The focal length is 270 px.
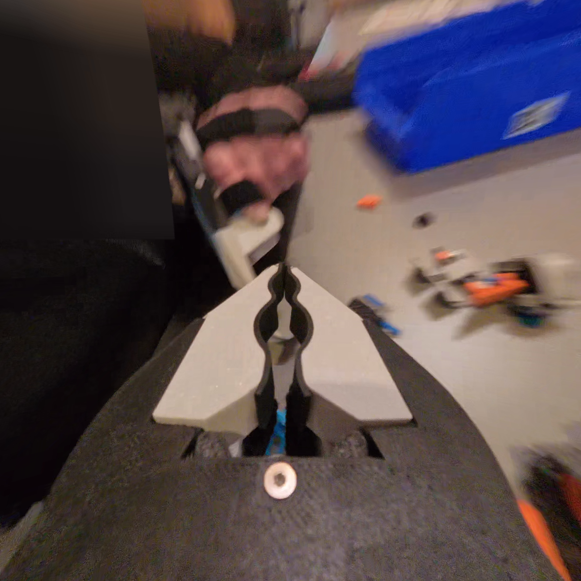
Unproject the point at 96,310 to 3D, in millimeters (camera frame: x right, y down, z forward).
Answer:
(-156, 16, 214)

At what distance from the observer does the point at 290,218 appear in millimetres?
316

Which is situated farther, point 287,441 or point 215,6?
point 215,6

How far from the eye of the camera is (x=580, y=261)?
0.22 meters

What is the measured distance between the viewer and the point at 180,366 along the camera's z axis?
7.5cm

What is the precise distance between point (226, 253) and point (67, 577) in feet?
0.59

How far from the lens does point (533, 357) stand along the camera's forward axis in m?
0.19

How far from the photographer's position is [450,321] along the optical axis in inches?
8.49

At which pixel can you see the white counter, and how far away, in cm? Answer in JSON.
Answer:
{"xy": [399, 234], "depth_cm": 28.3}

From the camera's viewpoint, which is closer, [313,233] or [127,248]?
[127,248]

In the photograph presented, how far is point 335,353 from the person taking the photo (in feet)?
0.27

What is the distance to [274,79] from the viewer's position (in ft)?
1.96

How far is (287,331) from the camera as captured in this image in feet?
0.78

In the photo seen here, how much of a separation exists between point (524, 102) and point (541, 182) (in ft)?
0.30

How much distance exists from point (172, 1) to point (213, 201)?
22.63 inches

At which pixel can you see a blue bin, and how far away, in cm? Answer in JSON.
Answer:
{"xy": [487, 89], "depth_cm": 28.3}

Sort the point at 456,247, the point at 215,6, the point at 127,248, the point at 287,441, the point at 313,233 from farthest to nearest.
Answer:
the point at 215,6 → the point at 313,233 → the point at 456,247 → the point at 127,248 → the point at 287,441

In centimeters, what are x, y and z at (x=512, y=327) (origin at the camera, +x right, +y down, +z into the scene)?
(16.0, 2.7, 20.3)

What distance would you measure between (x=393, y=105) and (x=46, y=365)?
56.0cm
